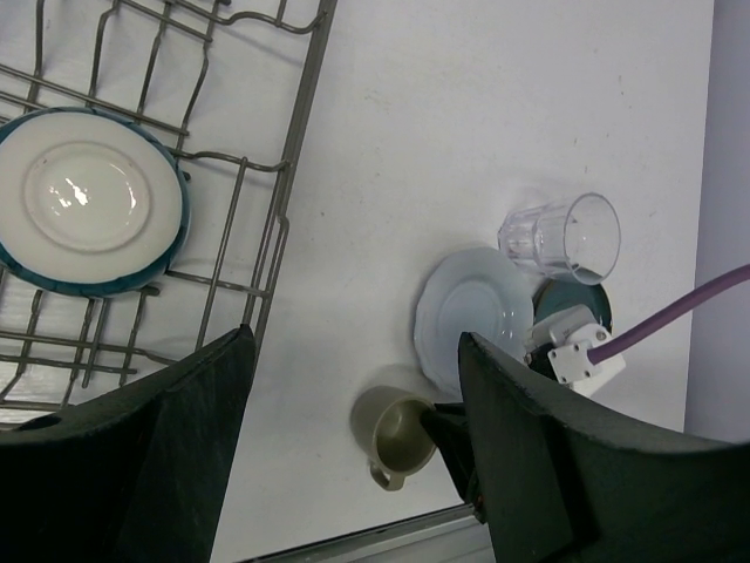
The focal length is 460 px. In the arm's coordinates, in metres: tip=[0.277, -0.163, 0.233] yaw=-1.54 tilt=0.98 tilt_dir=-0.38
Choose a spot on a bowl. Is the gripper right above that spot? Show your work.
Bowl: pixel (95, 202)
Where the gripper would land: (212, 301)
Gap right in the image ≈ -0.074 m
Gap up in the image ≈ 0.057 m
Image right, in the arm's axes = (cos(yaw), sin(yaw)) = (cos(-1.54), sin(-1.54)) = (0.031, -1.000)
Image up, in the arm's axes = (-sin(yaw), cos(yaw)) = (1.000, 0.031)
Move = gap right × image right + gap up × image up = -0.074 × (0.031, -1.000) + 0.057 × (1.000, 0.031) = (0.055, 0.076) m
Target = tip + move = (0.277, -0.163) + (0.055, 0.076) = (0.332, -0.087) m
Distance to move = √(0.055² + 0.076²) = 0.094 m
Lined up (within 0.02 m)? 0.094 ≥ 0.02, so no
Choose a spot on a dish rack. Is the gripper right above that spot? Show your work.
Dish rack: pixel (212, 18)
Where the gripper would land: (212, 301)
Gap right in the image ≈ -0.005 m
Gap up in the image ≈ 0.204 m
Image right, in the arm's axes = (cos(yaw), sin(yaw)) = (cos(-1.54), sin(-1.54)) = (0.031, -1.000)
Image up, in the arm's axes = (-sin(yaw), cos(yaw)) = (1.000, 0.031)
Move = gap right × image right + gap up × image up = -0.005 × (0.031, -1.000) + 0.204 × (1.000, 0.031) = (0.204, 0.011) m
Target = tip + move = (0.277, -0.163) + (0.204, 0.011) = (0.481, -0.152) m
Distance to move = √(0.204² + 0.011²) = 0.204 m
Lined up (within 0.02 m)? 0.204 ≥ 0.02, so no
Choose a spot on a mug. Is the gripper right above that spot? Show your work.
Mug: pixel (389, 433)
Where the gripper would land: (212, 301)
Gap right in the image ≈ 0.151 m
Gap up in the image ≈ -0.120 m
Image right, in the arm's axes = (cos(yaw), sin(yaw)) = (cos(-1.54), sin(-1.54)) = (0.031, -1.000)
Image up, in the arm's axes = (-sin(yaw), cos(yaw)) = (1.000, 0.031)
Move = gap right × image right + gap up × image up = 0.151 × (0.031, -1.000) + (-0.120) × (1.000, 0.031) = (-0.115, -0.155) m
Target = tip + move = (0.277, -0.163) + (-0.115, -0.155) = (0.162, -0.318) m
Distance to move = √((-0.115)² + (-0.155)²) = 0.193 m
Lined up (within 0.02 m)? 0.193 ≥ 0.02, so no
